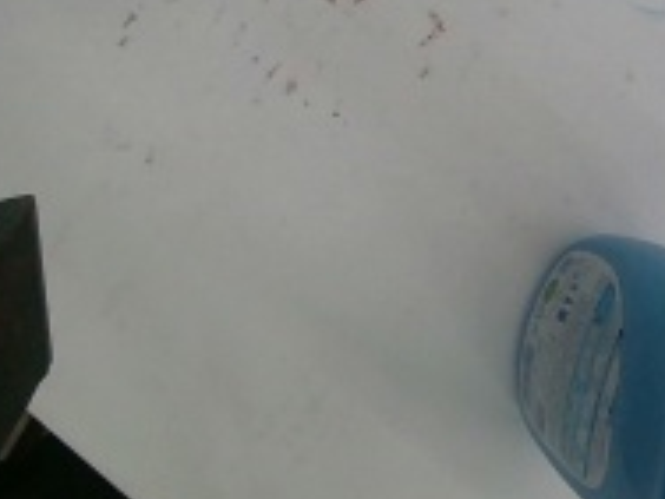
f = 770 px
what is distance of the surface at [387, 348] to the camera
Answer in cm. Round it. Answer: The camera is 34 cm from the surface at [387, 348].
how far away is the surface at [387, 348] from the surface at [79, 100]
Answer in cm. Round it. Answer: The distance is about 17 cm.
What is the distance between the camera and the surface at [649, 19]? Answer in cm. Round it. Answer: I'd say 32 cm.
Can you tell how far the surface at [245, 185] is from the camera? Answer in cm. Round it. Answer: Close to 33 cm.
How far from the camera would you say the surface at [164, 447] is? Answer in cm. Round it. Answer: 34 cm.
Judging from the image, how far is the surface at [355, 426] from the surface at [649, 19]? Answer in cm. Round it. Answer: Around 21 cm, point to point.
